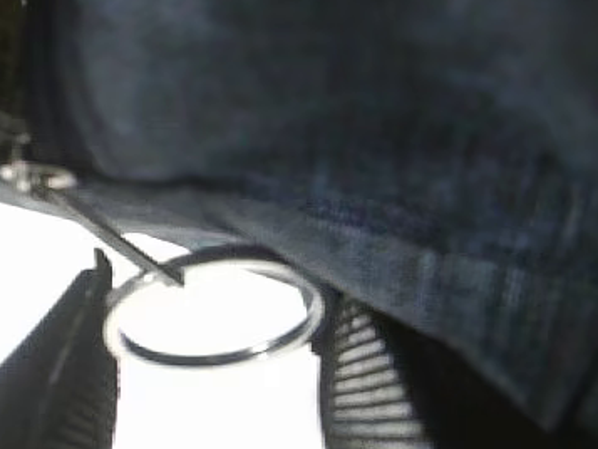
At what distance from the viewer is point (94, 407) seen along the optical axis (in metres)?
0.10

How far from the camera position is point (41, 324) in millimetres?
97

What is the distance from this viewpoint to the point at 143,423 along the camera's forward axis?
0.20 m

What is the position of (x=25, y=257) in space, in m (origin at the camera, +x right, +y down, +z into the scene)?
(-0.077, 0.009, 0.229)

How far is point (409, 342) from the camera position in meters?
0.10

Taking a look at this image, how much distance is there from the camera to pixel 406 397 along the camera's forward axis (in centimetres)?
8.5

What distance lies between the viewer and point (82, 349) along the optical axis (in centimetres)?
9.2

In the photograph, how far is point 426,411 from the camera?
0.08m

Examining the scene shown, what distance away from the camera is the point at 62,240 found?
0.23 meters

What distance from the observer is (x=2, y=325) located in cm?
22.2
